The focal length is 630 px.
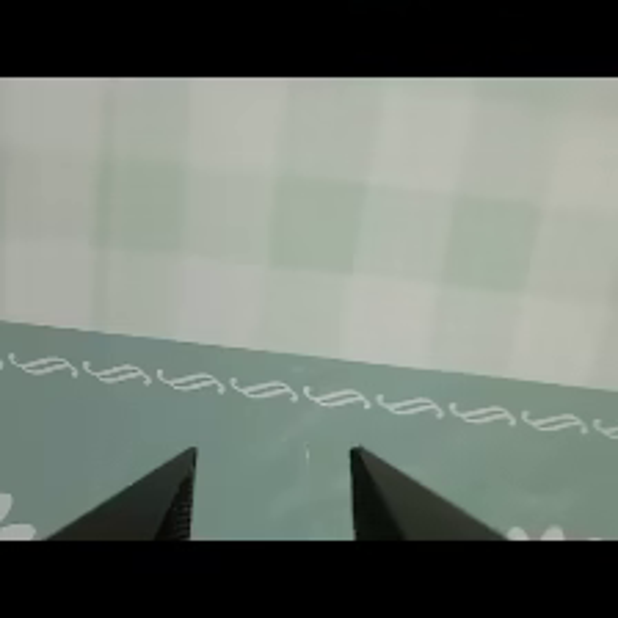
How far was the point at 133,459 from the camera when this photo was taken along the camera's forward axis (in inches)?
12.36

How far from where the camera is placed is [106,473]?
1.036 feet

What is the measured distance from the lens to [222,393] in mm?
306

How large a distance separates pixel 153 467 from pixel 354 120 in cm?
18.9

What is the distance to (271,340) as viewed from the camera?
300mm

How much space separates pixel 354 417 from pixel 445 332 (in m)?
0.06

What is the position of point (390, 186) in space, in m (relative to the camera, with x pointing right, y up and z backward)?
(0.055, 0.071, -0.283)

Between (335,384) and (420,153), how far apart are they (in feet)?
0.37

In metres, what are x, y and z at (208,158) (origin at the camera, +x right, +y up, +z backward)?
(-0.027, 0.083, -0.281)

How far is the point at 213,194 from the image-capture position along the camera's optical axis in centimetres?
28.5

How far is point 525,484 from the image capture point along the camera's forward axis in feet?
1.02

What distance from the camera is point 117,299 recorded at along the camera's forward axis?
0.30m

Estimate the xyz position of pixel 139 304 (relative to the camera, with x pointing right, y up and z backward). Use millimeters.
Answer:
(-61, 18, -298)

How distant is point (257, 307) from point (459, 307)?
0.308 feet

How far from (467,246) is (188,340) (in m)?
0.14

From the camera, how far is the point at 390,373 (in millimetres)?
302

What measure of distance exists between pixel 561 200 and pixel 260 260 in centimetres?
13.6

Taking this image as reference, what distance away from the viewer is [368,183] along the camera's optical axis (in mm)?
283
